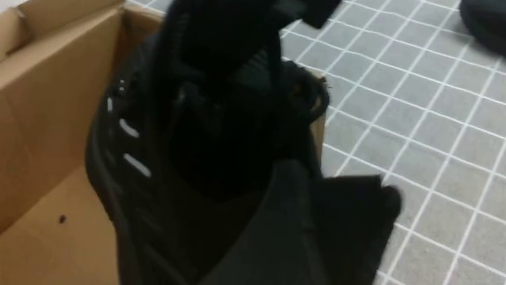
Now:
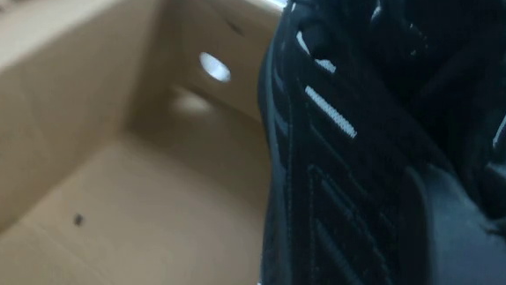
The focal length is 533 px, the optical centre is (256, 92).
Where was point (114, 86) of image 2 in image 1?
[85, 109]
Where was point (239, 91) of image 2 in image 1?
hidden
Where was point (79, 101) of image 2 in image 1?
[57, 122]
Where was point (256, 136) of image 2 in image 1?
hidden
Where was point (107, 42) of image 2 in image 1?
[75, 73]
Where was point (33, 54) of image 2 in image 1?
[14, 83]
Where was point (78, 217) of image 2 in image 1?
[62, 217]
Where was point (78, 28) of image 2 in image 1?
[50, 62]
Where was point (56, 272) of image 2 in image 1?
[45, 258]
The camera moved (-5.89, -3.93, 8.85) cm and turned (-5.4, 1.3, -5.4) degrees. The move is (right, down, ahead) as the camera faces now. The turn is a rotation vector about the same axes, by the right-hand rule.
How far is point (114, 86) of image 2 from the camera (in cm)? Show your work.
In image 1: (85, 109)
Lens distortion: small
Corrected for the turn = (85, 109) rotated by (5.4, -1.3, 5.4) degrees = (73, 42)
Disparity in y = 42 - 86 = -44 px
Pixels from centre = 42 - 92 = -50 px
Depth = (focal length * move down - pixels from centre * move ahead) / disparity = (533 * (-3.93) - (-50) * 8.85) / (-44) = (-2094.69 - (-442.5)) / (-44) = -1652.19 / (-44) = 37.5 cm
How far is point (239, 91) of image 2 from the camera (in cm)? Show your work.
In image 1: hidden, so can't triangulate
Depth: about 41.9 cm
